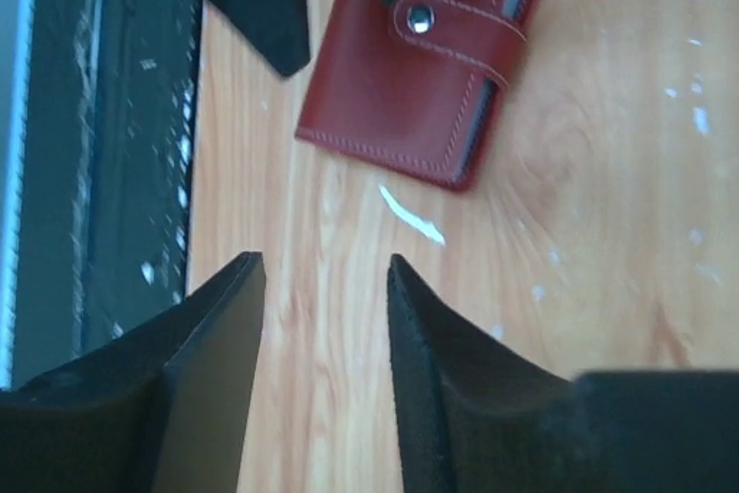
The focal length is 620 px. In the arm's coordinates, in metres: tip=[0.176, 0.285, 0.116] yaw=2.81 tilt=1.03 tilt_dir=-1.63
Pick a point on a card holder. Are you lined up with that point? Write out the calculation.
Card holder: pixel (420, 56)
Spot straight below the gripper: (434, 261)
Offset right in the picture ≈ 0.005 m (as if seen from straight overhead; perspective puts the point's pixel left of the landing spot)
Offset up in the picture ≈ 0.072 m
Picture right, in the arm's axes = (cos(yaw), sin(yaw)) = (cos(2.81), sin(2.81)) = (-0.946, 0.326)
Picture up, in the arm's axes = (-sin(yaw), cos(yaw)) = (-0.326, -0.946)
Move = offset right * picture right + offset up * picture up = 0.005 * (-0.946, 0.326) + 0.072 * (-0.326, -0.946) = (-0.028, -0.066) m
Target = tip + move = (0.176, 0.285) + (-0.028, -0.066) = (0.148, 0.219) m
Length of the move = sqrt((-0.028)^2 + (-0.066)^2) = 0.072 m
Lined up (within 0.02 m)? 0.072 >= 0.02, so no
